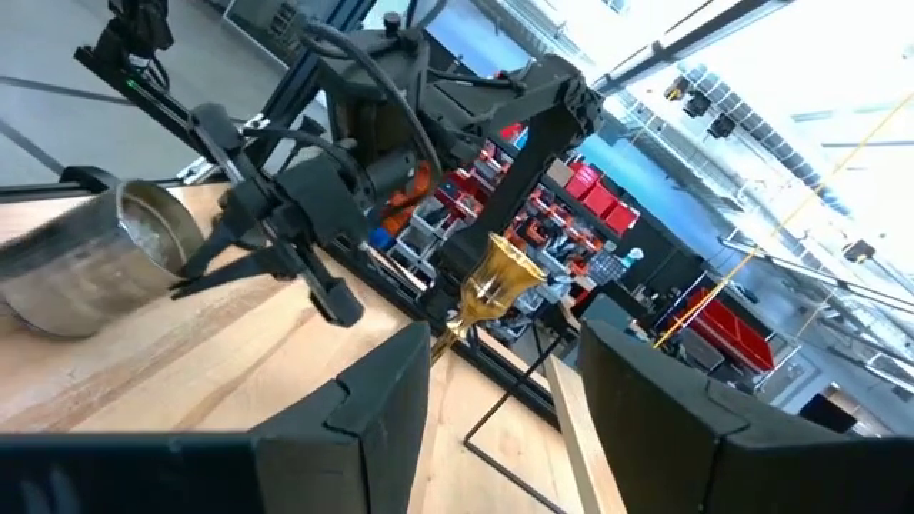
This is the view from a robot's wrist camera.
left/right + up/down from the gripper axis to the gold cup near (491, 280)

Right by 0.003 m and down by 0.024 m.

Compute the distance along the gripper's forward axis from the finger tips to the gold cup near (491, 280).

Approximately 0.091 m.

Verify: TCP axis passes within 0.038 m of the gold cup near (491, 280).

yes

